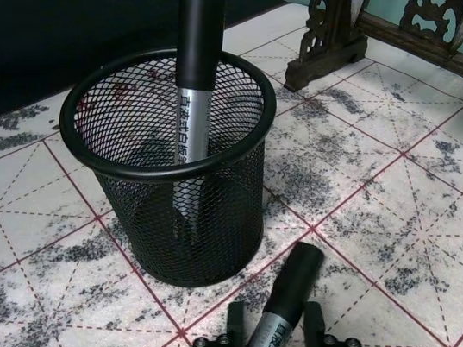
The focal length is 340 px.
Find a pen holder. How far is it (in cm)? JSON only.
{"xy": [184, 223], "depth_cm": 14.7}
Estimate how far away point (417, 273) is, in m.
0.197
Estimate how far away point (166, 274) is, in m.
0.184
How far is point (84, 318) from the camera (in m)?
0.179
